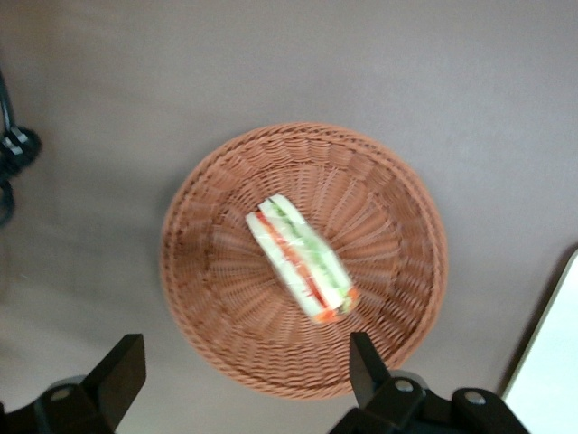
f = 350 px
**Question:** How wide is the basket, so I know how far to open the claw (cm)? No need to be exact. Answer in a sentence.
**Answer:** It's about 29 centimetres across.

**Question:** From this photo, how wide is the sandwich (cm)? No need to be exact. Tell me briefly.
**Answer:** Approximately 5 centimetres.

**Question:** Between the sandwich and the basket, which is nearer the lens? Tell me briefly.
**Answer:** The sandwich, I think.

